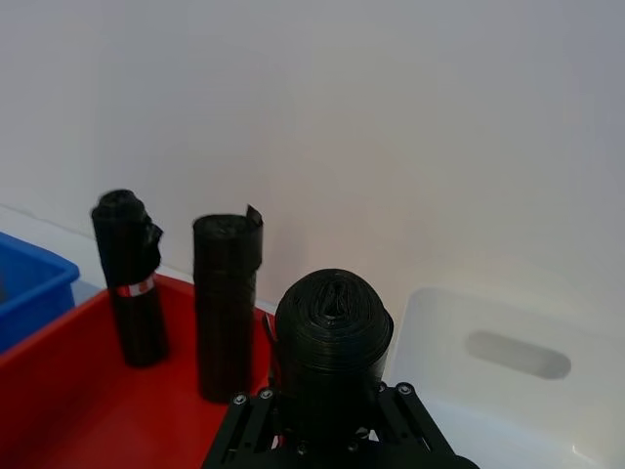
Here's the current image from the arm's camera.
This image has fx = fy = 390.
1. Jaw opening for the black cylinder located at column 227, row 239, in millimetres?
41 millimetres
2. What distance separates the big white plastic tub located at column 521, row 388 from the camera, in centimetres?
31.4 centimetres
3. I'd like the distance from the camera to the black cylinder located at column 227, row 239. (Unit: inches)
9.7 inches
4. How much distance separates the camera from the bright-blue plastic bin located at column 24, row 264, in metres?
0.368 metres
